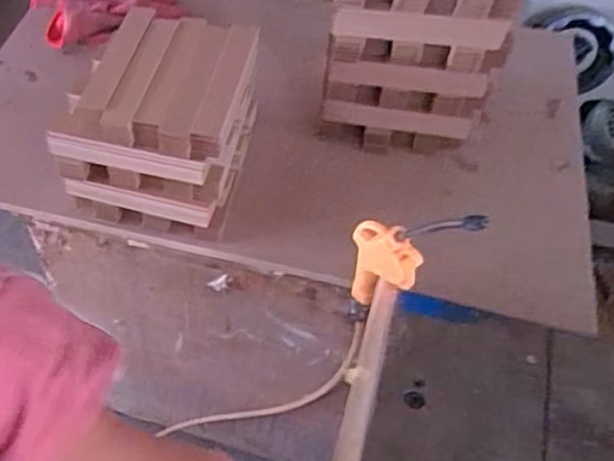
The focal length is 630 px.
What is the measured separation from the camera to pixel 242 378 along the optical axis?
0.897 metres

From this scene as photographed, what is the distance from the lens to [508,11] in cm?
63.2

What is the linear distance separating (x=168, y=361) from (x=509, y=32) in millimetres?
601

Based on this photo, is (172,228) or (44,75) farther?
(44,75)

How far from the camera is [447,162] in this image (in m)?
0.770

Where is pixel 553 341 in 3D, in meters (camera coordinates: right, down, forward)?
(0.181, 0.085, 0.531)

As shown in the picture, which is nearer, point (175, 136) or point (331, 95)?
point (175, 136)

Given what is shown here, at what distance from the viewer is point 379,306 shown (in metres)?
0.543

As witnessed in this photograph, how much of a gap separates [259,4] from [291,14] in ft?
0.212

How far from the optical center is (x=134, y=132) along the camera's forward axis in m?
0.556

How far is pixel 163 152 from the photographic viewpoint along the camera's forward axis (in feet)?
1.849

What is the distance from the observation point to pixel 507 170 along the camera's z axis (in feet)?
2.525

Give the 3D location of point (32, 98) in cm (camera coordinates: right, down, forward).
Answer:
(-35.6, -17.3, 77.4)

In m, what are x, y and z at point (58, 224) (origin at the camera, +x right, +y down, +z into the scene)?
(-0.284, -0.008, 0.685)

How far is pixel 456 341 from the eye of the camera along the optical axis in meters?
0.520

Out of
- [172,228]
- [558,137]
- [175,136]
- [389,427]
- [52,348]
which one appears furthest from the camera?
[558,137]

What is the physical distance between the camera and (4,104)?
0.764 meters

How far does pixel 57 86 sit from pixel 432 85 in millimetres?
458

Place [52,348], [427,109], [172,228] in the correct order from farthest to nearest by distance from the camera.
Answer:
[427,109], [172,228], [52,348]

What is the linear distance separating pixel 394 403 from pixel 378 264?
0.115 m

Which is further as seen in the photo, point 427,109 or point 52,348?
point 427,109

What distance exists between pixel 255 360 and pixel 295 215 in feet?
0.776

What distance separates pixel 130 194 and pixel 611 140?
873mm
